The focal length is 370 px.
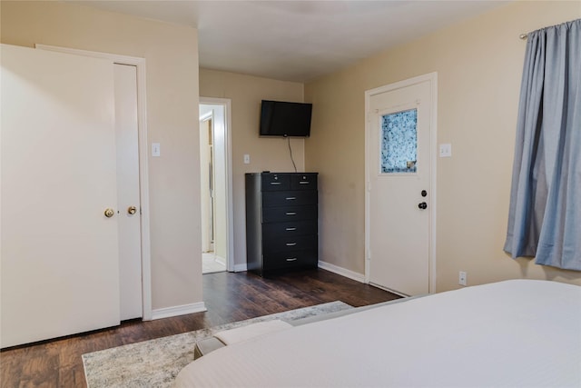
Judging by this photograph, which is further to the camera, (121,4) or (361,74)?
(361,74)

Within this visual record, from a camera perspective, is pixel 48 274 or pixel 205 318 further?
pixel 205 318

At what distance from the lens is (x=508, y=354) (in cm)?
102

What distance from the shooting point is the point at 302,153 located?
4.98 meters

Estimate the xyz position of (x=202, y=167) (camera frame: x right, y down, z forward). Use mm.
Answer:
(-1412, -424, 6008)

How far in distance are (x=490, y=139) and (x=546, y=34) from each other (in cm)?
73

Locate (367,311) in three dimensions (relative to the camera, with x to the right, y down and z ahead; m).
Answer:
(0.30, 0.46, 1.45)

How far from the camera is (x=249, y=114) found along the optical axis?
4594mm

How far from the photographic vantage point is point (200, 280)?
3.15m

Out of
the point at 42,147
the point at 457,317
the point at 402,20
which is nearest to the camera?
the point at 457,317

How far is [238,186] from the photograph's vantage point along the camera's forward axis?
4559 millimetres

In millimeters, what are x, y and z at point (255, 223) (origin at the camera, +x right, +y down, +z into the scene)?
(-407, 339, 4344)

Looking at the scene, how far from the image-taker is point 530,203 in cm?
245

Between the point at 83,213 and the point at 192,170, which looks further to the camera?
the point at 192,170

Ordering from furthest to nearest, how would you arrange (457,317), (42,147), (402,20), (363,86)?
(363,86) > (402,20) > (42,147) > (457,317)

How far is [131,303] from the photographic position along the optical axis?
289 cm

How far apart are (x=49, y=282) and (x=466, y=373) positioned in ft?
8.55

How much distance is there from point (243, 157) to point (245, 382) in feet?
12.5

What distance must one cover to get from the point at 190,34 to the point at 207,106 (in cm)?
190

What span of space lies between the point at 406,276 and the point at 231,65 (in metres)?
2.88

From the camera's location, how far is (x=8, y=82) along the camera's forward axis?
2350mm

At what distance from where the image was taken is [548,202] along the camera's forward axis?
2283 millimetres

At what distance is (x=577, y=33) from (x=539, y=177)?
0.87 meters
